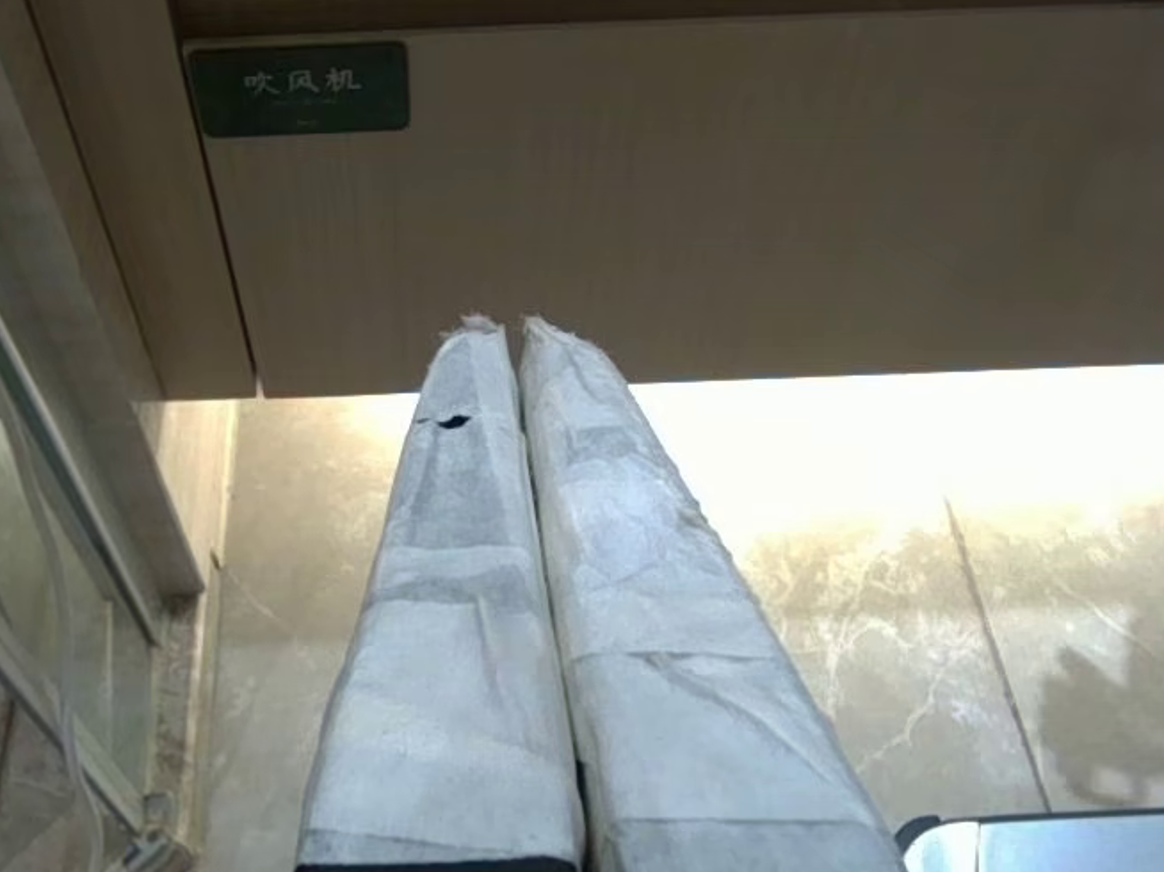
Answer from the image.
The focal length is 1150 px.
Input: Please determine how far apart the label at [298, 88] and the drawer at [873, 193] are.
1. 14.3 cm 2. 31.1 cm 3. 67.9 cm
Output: 2
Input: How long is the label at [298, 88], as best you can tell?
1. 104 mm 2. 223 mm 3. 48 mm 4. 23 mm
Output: 1
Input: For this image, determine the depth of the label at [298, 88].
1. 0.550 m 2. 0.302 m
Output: 1
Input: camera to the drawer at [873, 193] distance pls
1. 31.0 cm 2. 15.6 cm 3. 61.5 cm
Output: 3
